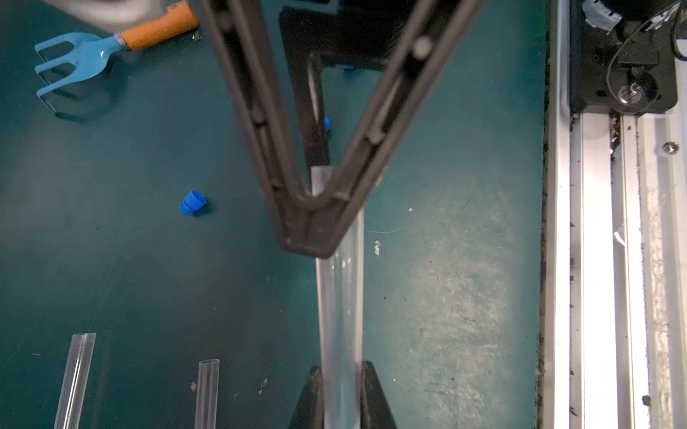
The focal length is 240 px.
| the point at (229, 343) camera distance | 0.200 m |
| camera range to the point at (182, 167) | 0.237 m |
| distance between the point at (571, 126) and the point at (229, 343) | 0.337 m |
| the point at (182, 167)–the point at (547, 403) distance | 0.354 m |
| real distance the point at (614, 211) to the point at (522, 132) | 0.088 m |
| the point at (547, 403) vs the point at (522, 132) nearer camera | the point at (547, 403) |
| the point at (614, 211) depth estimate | 0.187 m |
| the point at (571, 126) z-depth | 0.206 m |
